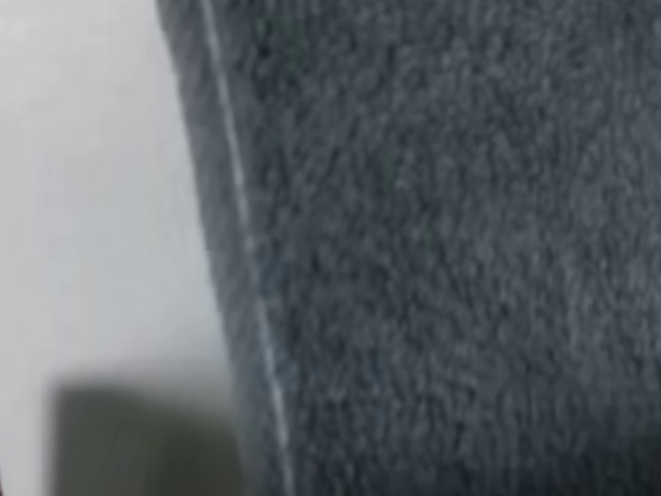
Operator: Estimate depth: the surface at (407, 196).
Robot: 0.12 m
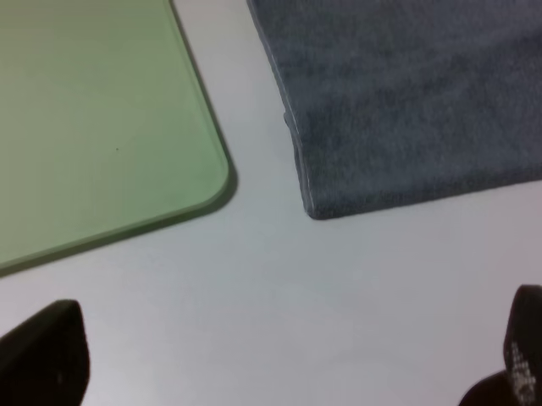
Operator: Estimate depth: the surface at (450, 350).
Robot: 0.35 m
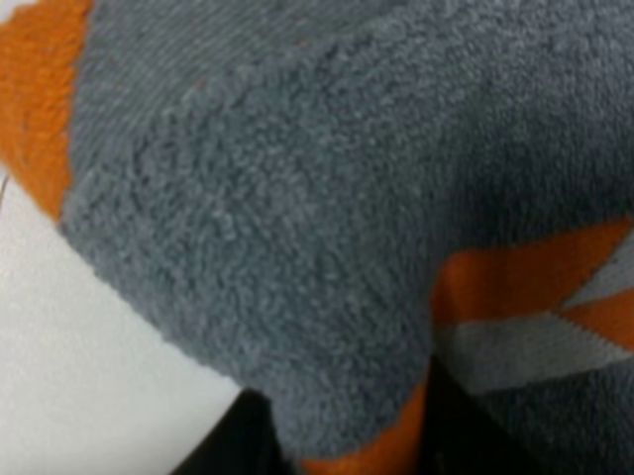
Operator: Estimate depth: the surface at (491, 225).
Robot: 0.11 m
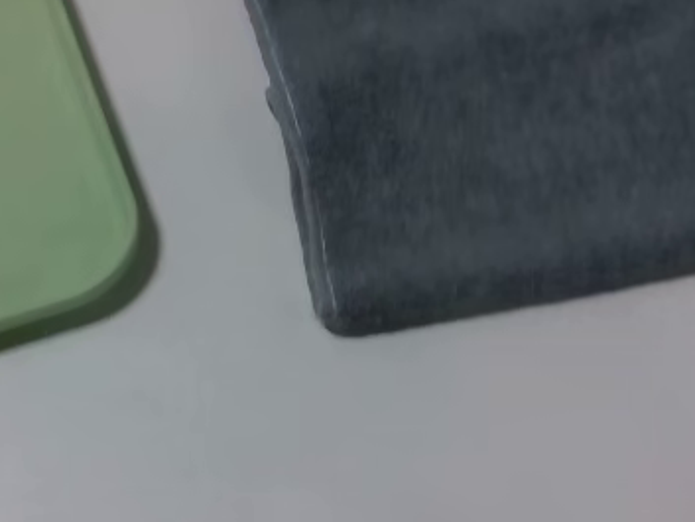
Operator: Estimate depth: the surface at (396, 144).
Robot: 0.45 m
